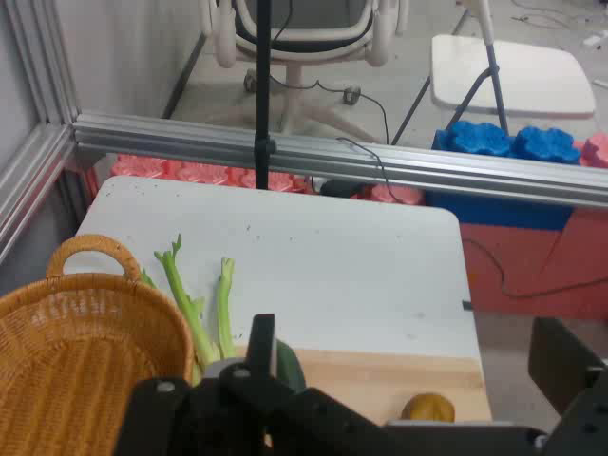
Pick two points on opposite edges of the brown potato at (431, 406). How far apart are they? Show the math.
Real size: about 5.1 cm
Edge pixels: (404, 405), (454, 408)
Size in pixels = sqrt((454 - 404)^2 + (408 - 405)^2) = 50 px
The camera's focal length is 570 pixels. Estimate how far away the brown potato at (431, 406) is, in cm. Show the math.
Depth = focal length * real size / size in pixels = 570 * 5.1 / 50 = 58.1 cm
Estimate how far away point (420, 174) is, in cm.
101.9
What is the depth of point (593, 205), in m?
1.026
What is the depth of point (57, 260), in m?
0.691
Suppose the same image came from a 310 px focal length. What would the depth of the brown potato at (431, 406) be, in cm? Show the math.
Depth = focal length * real size / size in pixels = 310 * 5.1 / 50 = 31.6 cm
